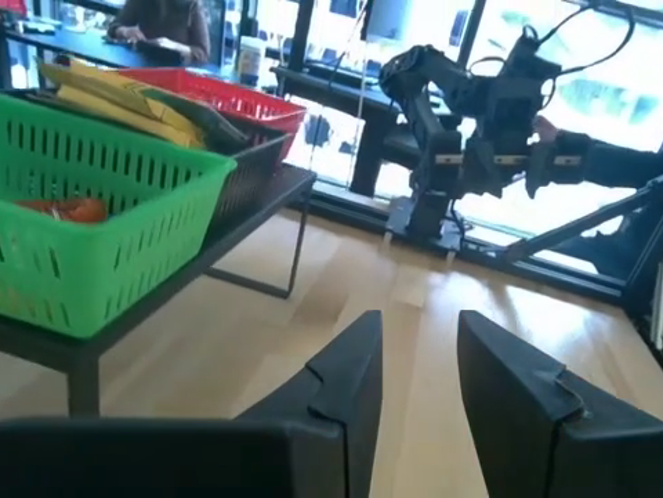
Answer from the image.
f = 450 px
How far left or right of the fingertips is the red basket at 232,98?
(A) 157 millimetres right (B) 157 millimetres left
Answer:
B
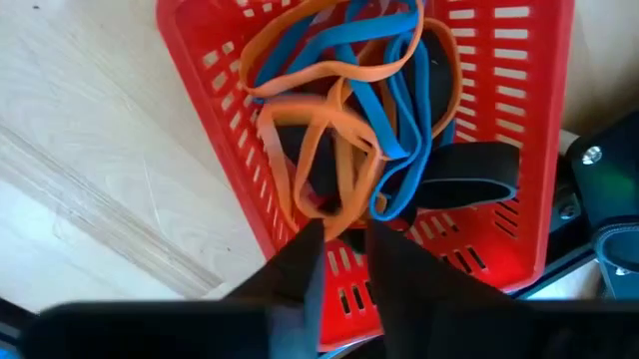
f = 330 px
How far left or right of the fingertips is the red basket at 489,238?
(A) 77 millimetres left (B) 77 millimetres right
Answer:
B
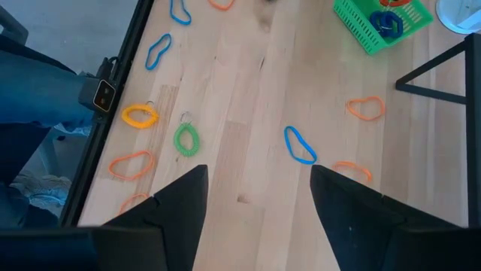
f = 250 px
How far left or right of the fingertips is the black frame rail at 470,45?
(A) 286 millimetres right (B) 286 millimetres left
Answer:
A
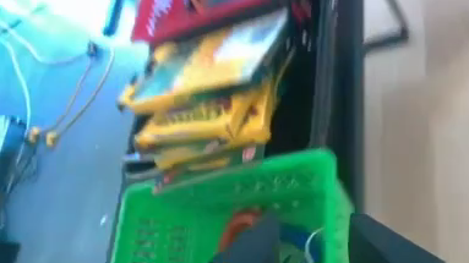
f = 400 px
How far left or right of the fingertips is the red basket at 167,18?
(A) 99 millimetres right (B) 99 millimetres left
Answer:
B
